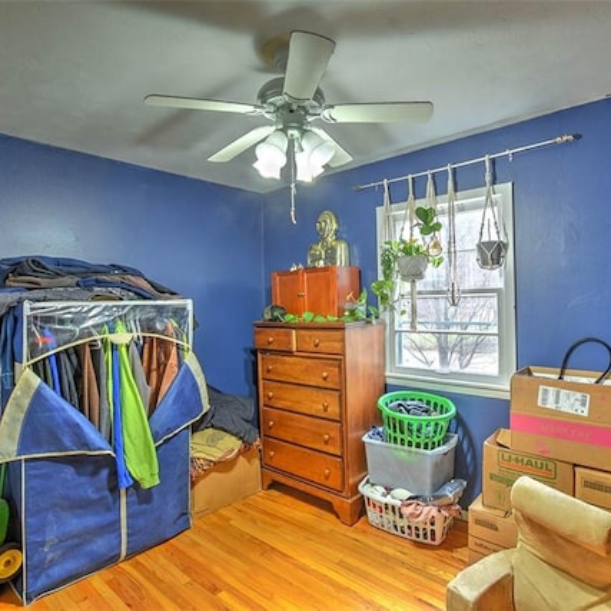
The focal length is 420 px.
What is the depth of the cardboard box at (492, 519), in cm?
199.5
